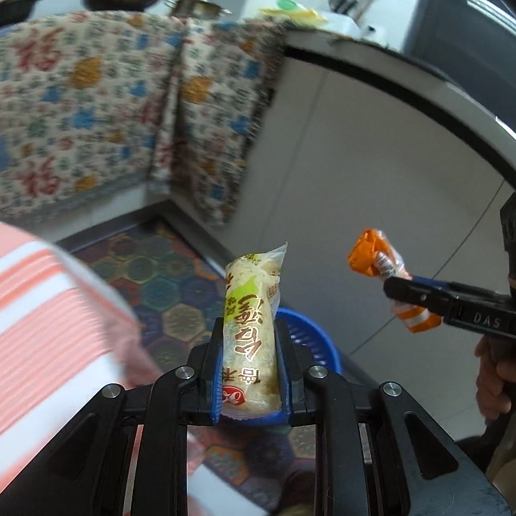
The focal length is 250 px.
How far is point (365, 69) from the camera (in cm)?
36.5
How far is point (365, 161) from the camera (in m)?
0.473
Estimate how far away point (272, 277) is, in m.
0.130
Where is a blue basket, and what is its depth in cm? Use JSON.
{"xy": [305, 332], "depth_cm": 60.9}
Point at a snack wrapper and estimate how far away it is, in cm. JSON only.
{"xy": [252, 294], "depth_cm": 11.8}
